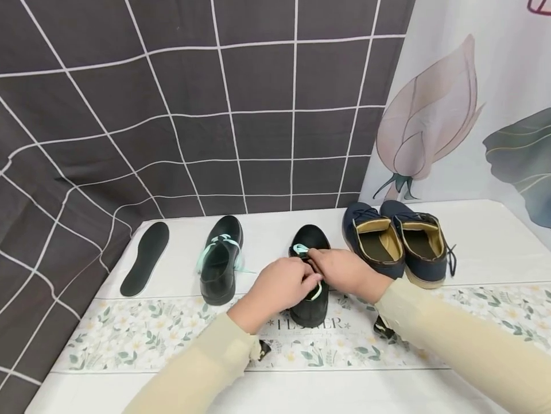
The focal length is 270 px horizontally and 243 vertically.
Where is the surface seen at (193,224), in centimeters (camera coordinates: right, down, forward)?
(-23.0, 5.4, 74.7)

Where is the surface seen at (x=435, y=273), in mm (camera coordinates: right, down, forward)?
(308, 143, 530)

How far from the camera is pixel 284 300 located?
0.41m

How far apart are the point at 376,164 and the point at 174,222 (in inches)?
22.19

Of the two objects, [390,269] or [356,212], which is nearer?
[390,269]

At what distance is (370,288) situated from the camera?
439 millimetres

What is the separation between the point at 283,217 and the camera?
72.5 cm

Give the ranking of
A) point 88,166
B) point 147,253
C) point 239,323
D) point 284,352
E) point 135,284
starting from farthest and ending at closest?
point 147,253, point 135,284, point 88,166, point 284,352, point 239,323

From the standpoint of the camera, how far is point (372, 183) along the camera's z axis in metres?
0.69

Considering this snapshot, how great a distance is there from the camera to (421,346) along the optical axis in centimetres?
39.4

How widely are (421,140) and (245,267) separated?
499 mm

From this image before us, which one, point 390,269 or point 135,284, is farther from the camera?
point 135,284

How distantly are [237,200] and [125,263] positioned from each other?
332 mm

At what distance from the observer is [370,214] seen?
662 mm

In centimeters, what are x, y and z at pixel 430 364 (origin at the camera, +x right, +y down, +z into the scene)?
(25.5, 28.8, 45.4)

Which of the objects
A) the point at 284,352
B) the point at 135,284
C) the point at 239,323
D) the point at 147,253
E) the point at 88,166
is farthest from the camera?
the point at 147,253

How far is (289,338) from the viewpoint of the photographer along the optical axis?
1.655 ft

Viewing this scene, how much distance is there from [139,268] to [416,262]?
0.62 meters

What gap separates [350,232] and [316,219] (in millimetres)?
108

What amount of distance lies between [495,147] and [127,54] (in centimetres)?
76.0

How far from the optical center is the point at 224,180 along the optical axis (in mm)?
682

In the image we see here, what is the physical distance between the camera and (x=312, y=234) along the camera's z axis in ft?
2.14

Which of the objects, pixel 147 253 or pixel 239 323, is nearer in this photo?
pixel 239 323
